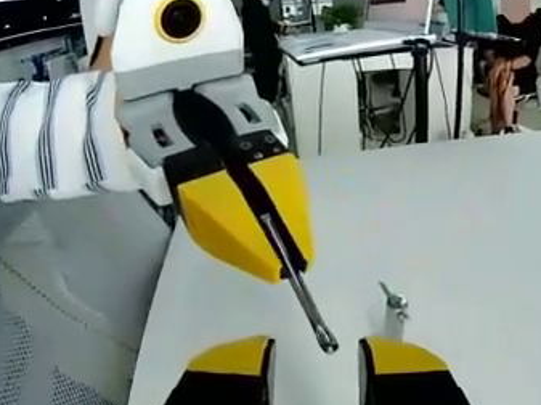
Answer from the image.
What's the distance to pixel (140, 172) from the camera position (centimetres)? 14.7 centimetres
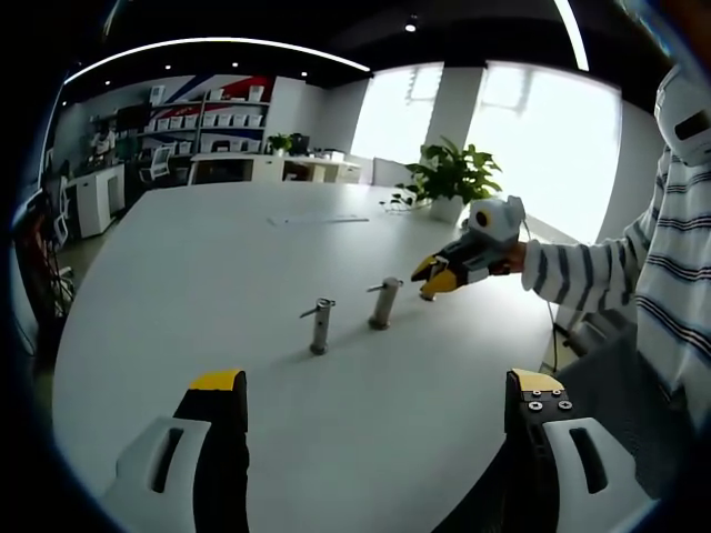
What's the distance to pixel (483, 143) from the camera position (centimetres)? 223.3 centimetres
